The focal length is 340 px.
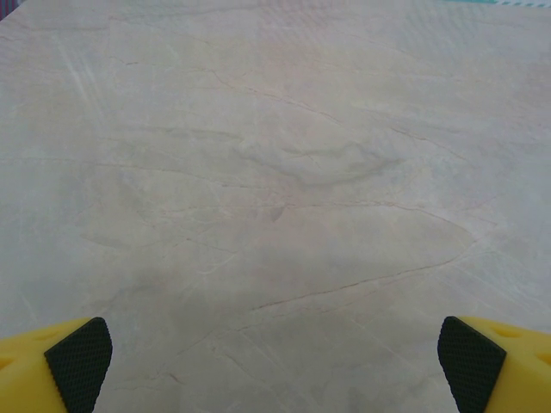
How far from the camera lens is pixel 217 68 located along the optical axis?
0.848ft

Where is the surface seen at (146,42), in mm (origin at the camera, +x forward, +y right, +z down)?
(279, -103, -137)

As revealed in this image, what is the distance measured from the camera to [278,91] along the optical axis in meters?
0.242

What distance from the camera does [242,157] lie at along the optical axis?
0.662ft

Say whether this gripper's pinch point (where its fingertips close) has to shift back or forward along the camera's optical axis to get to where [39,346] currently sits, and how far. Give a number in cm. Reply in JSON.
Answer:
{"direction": "back", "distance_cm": 2.0}

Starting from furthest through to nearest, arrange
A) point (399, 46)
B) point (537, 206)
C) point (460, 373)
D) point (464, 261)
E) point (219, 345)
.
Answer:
point (399, 46) > point (537, 206) > point (464, 261) > point (219, 345) > point (460, 373)

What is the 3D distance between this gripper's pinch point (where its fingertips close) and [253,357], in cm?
5.1

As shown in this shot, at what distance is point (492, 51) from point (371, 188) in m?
0.203

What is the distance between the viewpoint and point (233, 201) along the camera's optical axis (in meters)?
0.182

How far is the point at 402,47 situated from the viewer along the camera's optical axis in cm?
28.4

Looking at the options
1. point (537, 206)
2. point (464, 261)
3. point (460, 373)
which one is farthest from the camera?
point (537, 206)

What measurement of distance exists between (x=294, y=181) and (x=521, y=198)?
0.422 feet

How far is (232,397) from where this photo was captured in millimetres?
128

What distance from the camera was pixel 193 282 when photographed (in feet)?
0.506

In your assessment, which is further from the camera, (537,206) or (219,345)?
(537,206)

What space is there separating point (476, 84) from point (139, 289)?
272mm

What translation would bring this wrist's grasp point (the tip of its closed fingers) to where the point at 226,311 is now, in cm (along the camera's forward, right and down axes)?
(5.4, -2.0, 1.0)

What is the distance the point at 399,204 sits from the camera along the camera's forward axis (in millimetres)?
184

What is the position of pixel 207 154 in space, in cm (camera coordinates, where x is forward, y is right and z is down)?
(20.3, -3.8, -3.2)

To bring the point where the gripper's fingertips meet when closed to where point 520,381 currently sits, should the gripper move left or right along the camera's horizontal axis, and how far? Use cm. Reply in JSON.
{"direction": "right", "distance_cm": 4.7}

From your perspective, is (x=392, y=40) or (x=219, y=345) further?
(x=392, y=40)

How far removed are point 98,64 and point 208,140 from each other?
127 mm

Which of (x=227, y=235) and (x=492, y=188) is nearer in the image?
(x=227, y=235)

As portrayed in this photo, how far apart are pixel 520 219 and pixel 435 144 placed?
0.065m

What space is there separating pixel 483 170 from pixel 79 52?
30.6 cm

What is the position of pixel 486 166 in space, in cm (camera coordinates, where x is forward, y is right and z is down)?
(20.3, 13.1, -2.5)

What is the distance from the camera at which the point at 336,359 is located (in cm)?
13.7
